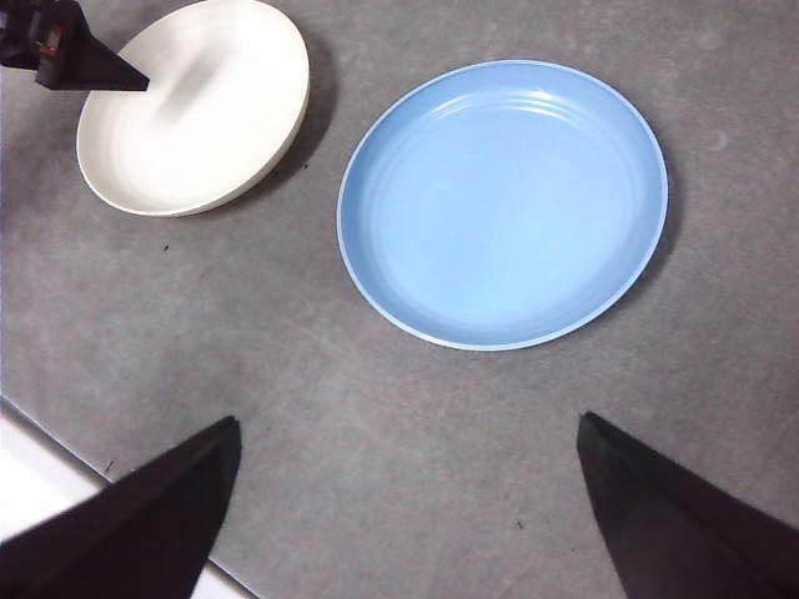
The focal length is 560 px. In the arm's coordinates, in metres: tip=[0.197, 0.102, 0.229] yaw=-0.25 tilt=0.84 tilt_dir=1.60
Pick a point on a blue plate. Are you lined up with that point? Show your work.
Blue plate: at (502, 204)
Where the gripper would land if lowered vertically: (518, 507)
Gap right in the picture ≈ 0.005 m (measured parallel to the ground, though from here the point appears left of the landing spot)
Gap up in the picture ≈ 0.184 m
Picture right, in the arm's axes = (cos(yaw), sin(yaw)) = (cos(-0.25), sin(-0.25)) = (0.969, -0.247)
Picture up, in the arm's axes = (-sin(yaw), cos(yaw)) = (0.247, 0.969)
Move = gap right × picture right + gap up × picture up = 0.005 × (0.969, -0.247) + 0.184 × (0.247, 0.969) = (0.050, 0.177) m
New position = tip + move = (0.197, 0.102) + (0.050, 0.177) = (0.247, 0.279) m
Length of the move = √(0.050² + 0.177²) = 0.184 m
Lined up (within 0.02 m)? 0.184 ≥ 0.02, so no
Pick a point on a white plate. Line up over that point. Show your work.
White plate: at (200, 105)
Where the gripper would land if lowered vertically: (518, 507)
Gap right in the picture ≈ -0.227 m
Gap up in the picture ≈ 0.304 m
Picture right, in the arm's axes = (cos(yaw), sin(yaw)) = (cos(-0.25), sin(-0.25)) = (0.969, -0.247)
Picture up, in the arm's axes = (-sin(yaw), cos(yaw)) = (0.247, 0.969)
Move = gap right × picture right + gap up × picture up = -0.227 × (0.969, -0.247) + 0.304 × (0.247, 0.969) = (-0.145, 0.351) m
New position = tip + move = (0.197, 0.102) + (-0.145, 0.351) = (0.052, 0.453) m
Length of the move = √((-0.145)² + 0.351²) = 0.380 m
Lined up already (within 0.02 m)? 0.380 ≥ 0.02, so no
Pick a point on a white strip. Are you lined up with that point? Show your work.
White strip: at (39, 467)
Where the gripper would land if lowered vertically: (518, 507)
Gap right in the picture ≈ -0.317 m
Gap up in the picture ≈ 0.028 m
Picture right, in the arm's axes = (cos(yaw), sin(yaw)) = (cos(-0.25), sin(-0.25)) = (0.969, -0.247)
Picture up, in the arm's axes = (-sin(yaw), cos(yaw)) = (0.247, 0.969)
Move = gap right × picture right + gap up × picture up = -0.317 × (0.969, -0.247) + 0.028 × (0.247, 0.969) = (-0.300, 0.105) m
New position = tip + move = (0.197, 0.102) + (-0.300, 0.105) = (-0.103, 0.207) m
Length of the move = √((-0.300)² + 0.105²) = 0.318 m
Lined up (within 0.02 m)? 0.318 ≥ 0.02, so no
